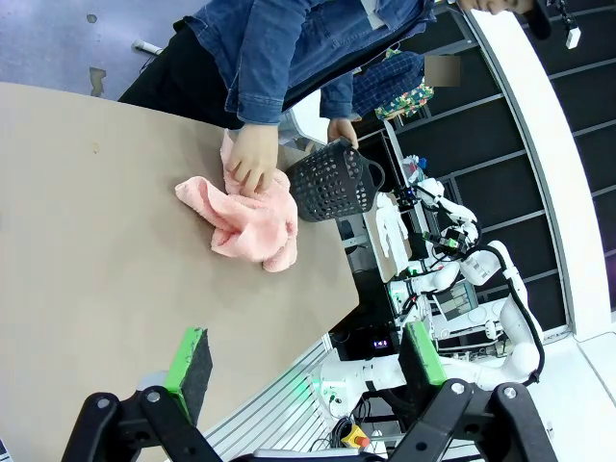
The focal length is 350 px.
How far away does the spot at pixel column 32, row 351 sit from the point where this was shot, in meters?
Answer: Close to 0.311 m.
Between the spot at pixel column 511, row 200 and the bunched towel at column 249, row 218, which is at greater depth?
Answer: The farther one is the spot at pixel column 511, row 200.
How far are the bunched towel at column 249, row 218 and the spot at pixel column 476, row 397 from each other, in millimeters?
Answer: Best guess: 629 mm.
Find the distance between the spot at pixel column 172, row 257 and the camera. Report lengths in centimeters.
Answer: About 57.2 cm from the camera.
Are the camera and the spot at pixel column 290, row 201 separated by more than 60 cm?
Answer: Yep
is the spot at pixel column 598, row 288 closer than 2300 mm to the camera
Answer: Nope
